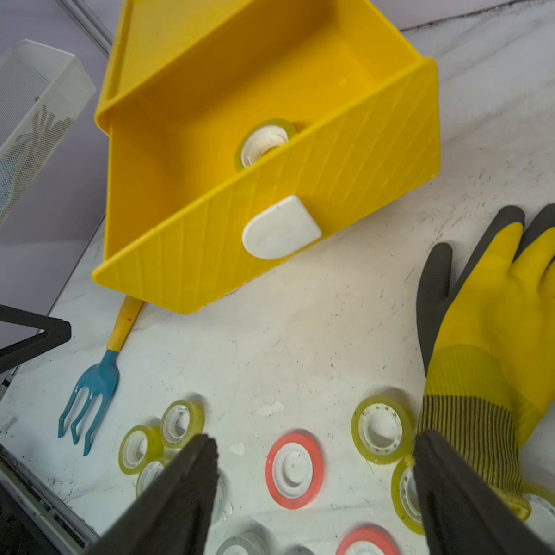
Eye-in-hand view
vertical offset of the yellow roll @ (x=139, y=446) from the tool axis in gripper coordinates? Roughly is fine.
It's 23 cm down.

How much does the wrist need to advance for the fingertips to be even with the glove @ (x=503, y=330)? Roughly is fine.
The glove @ (x=503, y=330) is 13 cm ahead.

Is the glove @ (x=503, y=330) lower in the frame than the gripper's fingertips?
No.

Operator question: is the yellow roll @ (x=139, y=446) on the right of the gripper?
No.

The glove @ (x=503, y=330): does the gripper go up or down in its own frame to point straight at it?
It's down in the gripper's frame.

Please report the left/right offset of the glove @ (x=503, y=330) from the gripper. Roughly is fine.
Around 14 cm right.

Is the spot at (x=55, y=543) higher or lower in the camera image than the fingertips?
The spot at (x=55, y=543) is lower in the camera image.

